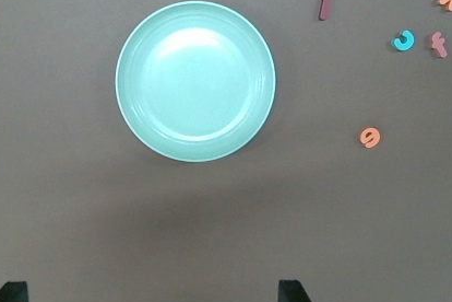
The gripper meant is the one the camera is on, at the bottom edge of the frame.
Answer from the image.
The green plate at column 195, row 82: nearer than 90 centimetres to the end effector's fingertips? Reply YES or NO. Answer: YES.
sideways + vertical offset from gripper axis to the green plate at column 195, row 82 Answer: 2.8 centimetres to the right, 8.8 centimetres up.
